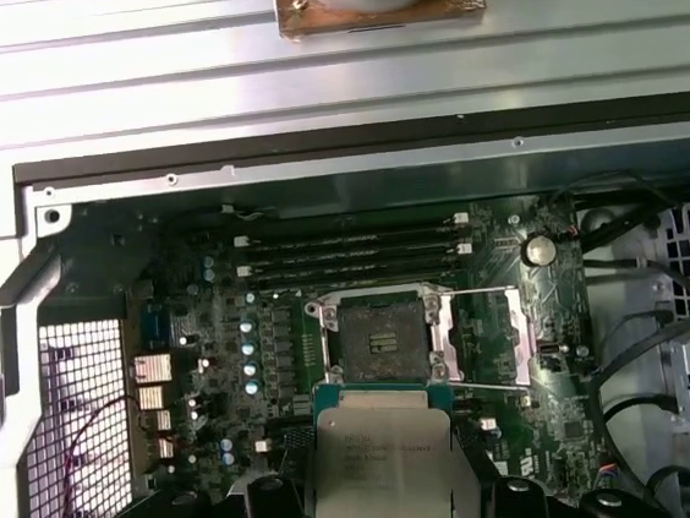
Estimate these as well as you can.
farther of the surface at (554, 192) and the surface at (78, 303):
the surface at (554, 192)
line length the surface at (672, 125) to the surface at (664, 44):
0.23 m
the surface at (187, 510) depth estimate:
0.10 m
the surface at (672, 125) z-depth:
0.19 m
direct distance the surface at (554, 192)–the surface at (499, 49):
0.12 m
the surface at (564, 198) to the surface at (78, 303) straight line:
0.31 m
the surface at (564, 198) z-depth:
0.33 m
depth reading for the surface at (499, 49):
0.36 m
